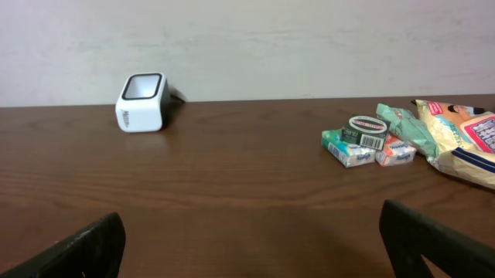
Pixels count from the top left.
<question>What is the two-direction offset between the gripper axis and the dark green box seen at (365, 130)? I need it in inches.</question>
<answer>To center the dark green box seen at (365, 130) on the tool axis, the gripper moves 7.0 inches right and 2.9 inches down.</answer>
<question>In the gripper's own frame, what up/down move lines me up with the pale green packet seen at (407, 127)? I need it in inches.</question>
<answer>The gripper's vertical error to the pale green packet seen at (407, 127), expressed in its own frame, is 3.1 inches down.</answer>
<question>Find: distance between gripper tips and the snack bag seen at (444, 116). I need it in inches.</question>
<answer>The snack bag seen at (444, 116) is 17.6 inches away.</answer>
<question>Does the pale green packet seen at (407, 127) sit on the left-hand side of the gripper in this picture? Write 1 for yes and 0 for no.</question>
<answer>0</answer>
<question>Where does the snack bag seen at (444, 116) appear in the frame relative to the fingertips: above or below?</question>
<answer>The snack bag seen at (444, 116) appears above the fingertips in the frame.</answer>
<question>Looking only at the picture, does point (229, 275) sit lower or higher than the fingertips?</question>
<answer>In the picture, point (229, 275) appears lower than the fingertips.</answer>
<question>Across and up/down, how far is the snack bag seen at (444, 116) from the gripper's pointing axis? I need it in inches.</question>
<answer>The in-plane displacement from the gripper axis to the snack bag seen at (444, 116) amounts to 12.5 inches right and 2.5 inches down.</answer>
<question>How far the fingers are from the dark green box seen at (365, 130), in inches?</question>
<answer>The dark green box is 13.2 inches away.</answer>
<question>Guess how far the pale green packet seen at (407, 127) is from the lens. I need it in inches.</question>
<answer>That's 15.5 inches.</answer>
